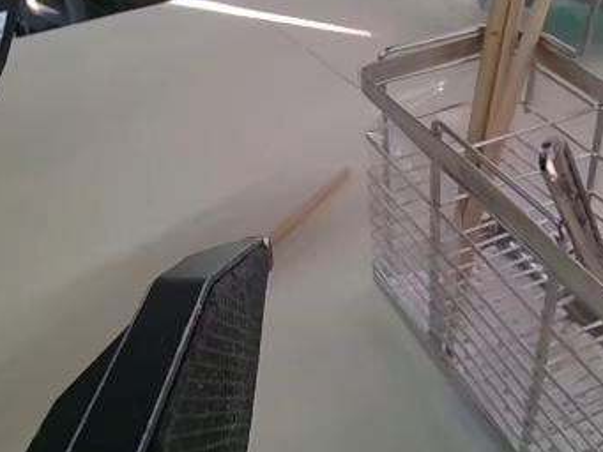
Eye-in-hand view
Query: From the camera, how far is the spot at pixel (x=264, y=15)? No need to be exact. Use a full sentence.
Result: The spot at pixel (x=264, y=15) appears at a camera distance of 73 centimeters.
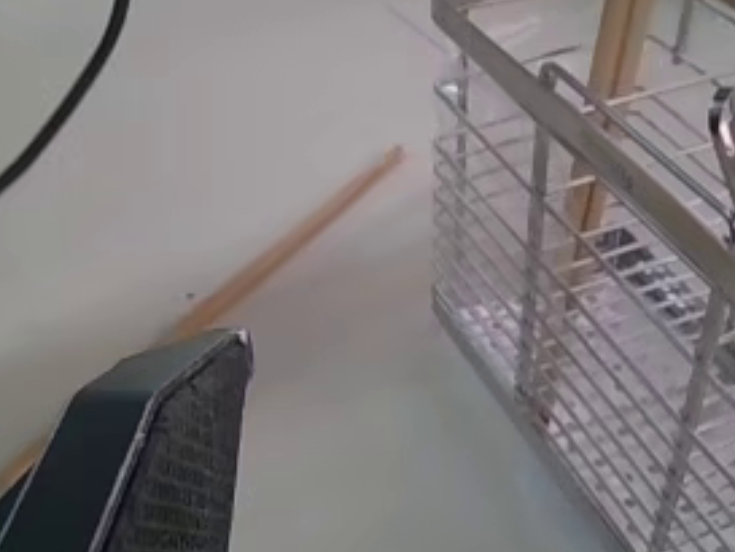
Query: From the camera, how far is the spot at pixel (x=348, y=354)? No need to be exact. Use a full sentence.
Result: The spot at pixel (x=348, y=354) appears at a camera distance of 39 centimeters.
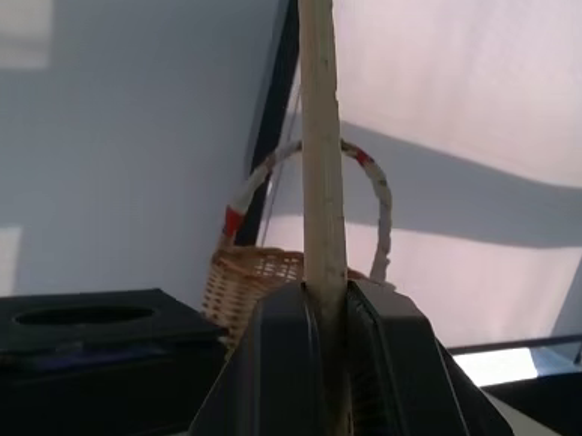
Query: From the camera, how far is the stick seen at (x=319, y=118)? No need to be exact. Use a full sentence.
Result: The stick seen at (x=319, y=118) appears at a camera distance of 10 centimeters.
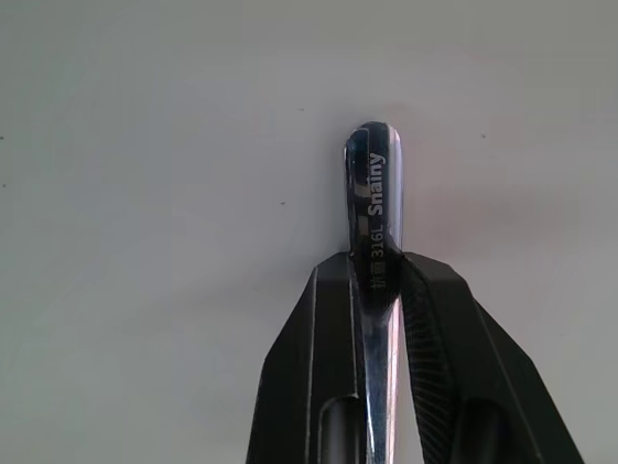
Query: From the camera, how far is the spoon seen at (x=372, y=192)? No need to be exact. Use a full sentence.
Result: The spoon seen at (x=372, y=192) appears at a camera distance of 9 centimeters.
